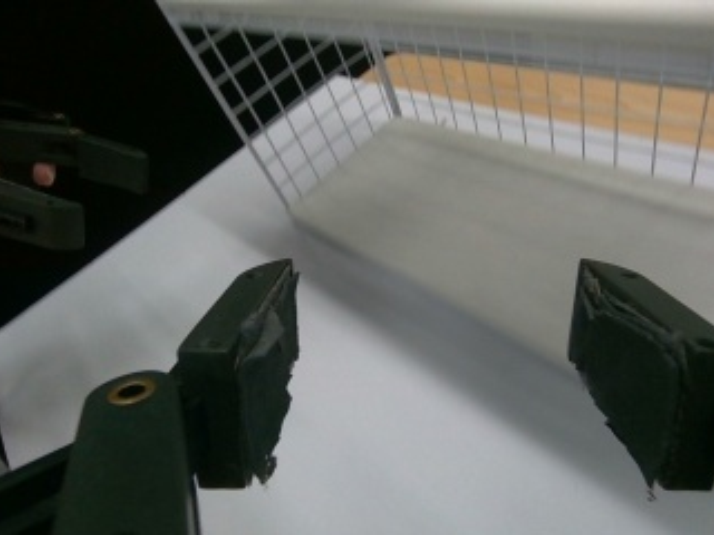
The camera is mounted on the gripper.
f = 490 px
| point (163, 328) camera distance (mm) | 442 |
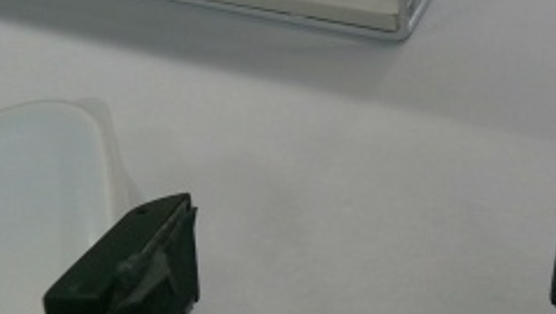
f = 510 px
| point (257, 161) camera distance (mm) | 230 |
